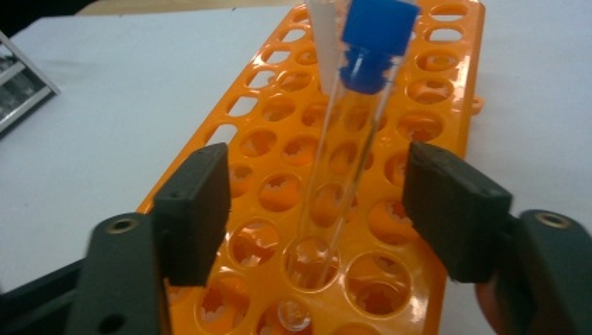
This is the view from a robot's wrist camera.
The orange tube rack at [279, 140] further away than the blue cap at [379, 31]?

yes

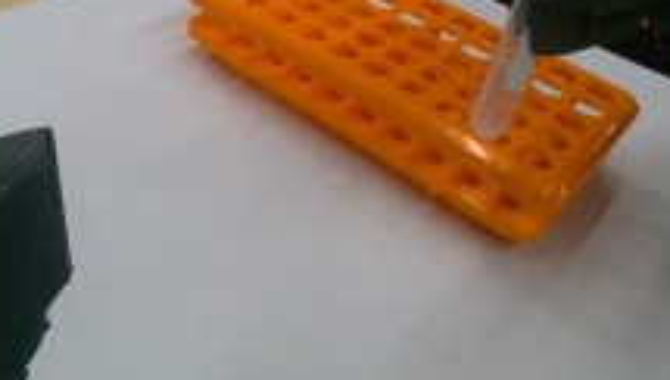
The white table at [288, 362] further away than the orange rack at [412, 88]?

no

